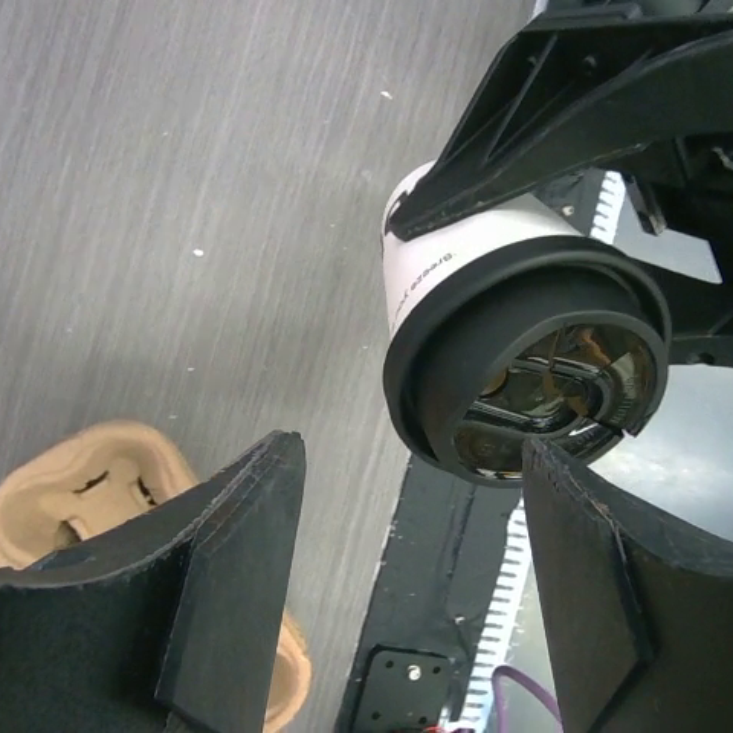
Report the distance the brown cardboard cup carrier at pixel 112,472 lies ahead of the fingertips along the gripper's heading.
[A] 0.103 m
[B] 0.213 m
[A]
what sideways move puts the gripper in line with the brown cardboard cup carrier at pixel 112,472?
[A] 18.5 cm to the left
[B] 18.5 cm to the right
[A]
